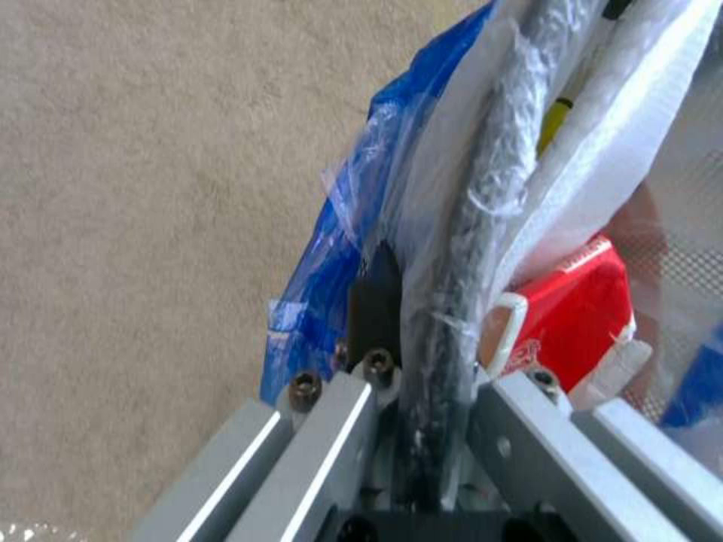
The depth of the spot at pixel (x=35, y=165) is 0.345 m.
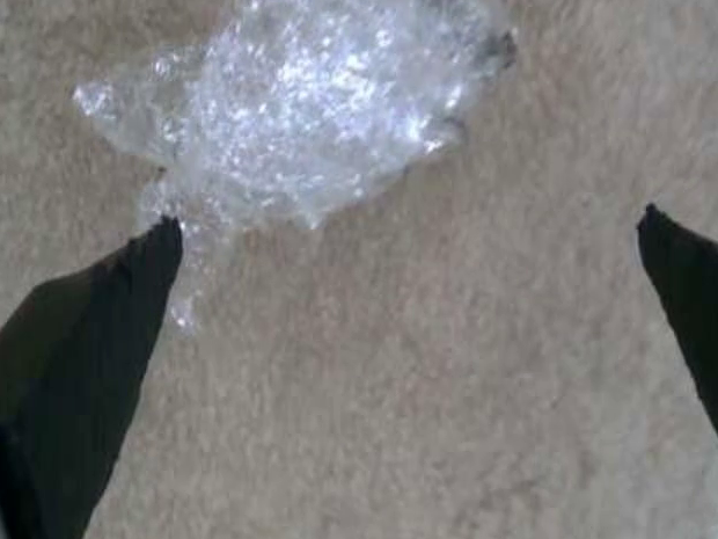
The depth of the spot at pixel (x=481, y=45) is 0.229 m.
